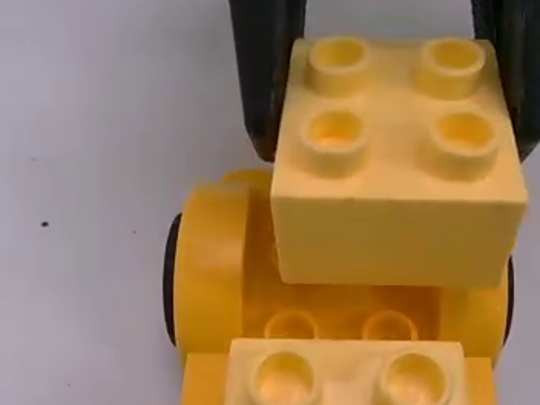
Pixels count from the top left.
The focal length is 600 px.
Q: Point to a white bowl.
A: I can't answer that: there isn't a white bowl in the photo.
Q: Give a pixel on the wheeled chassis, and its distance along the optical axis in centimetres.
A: (335, 307), 10.5 cm
